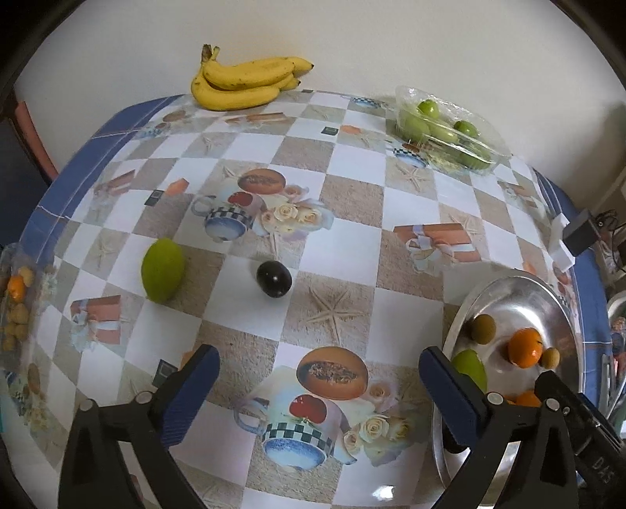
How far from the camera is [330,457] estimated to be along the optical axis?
140 millimetres

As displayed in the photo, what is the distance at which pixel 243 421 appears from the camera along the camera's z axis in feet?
0.48

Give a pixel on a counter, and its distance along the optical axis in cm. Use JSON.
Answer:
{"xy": [344, 219], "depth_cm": 22.7}

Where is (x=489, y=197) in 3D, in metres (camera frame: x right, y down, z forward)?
(0.246, -0.112, 0.266)

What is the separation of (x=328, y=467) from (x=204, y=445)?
9.5cm

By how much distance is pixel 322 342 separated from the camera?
178 millimetres

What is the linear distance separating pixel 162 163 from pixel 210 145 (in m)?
0.07

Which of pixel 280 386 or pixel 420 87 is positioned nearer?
pixel 280 386

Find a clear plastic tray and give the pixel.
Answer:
(450,125)

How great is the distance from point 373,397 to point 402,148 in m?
0.31

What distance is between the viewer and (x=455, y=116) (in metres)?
0.30

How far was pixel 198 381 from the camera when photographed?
0.08m

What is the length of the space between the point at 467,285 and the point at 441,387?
0.16m

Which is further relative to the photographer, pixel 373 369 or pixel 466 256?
pixel 466 256

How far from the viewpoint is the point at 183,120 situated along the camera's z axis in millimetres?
309

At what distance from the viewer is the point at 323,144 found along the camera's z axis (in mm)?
276

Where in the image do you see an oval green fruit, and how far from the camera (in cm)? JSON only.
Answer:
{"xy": [162, 269], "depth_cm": 16.3}

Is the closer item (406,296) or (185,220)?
(406,296)

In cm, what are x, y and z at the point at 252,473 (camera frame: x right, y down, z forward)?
(-4.8, 14.7, 12.9)

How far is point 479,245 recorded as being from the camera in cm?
22.7
